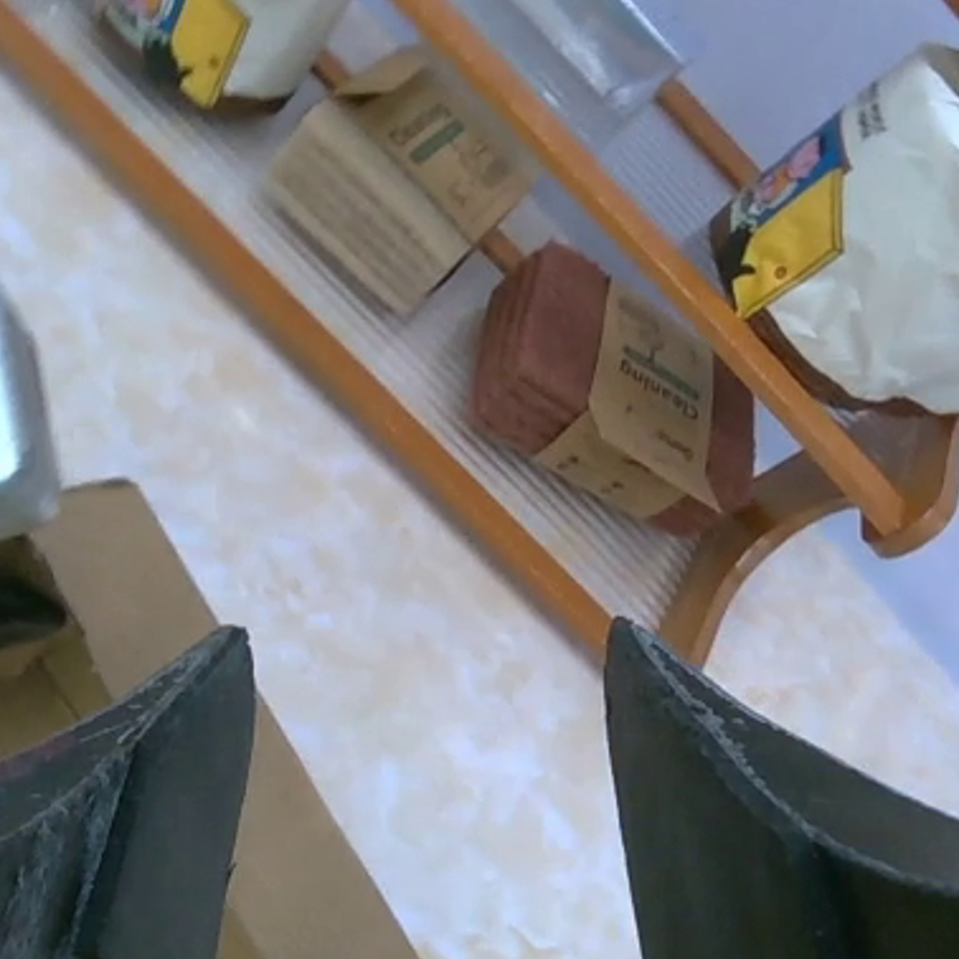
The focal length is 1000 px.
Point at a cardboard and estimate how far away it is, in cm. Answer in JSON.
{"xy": [640, 440], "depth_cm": 48.8}
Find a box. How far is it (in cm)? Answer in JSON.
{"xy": [397, 171], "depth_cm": 47.5}
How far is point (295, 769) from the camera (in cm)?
28.7
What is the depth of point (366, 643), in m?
0.433
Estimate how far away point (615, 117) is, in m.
0.449
